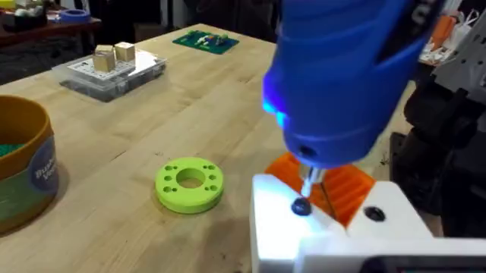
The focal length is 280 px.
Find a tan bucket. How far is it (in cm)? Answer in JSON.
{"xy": [22, 164], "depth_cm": 25.8}
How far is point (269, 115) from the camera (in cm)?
55.7
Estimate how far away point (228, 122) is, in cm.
51.6
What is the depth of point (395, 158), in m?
0.467
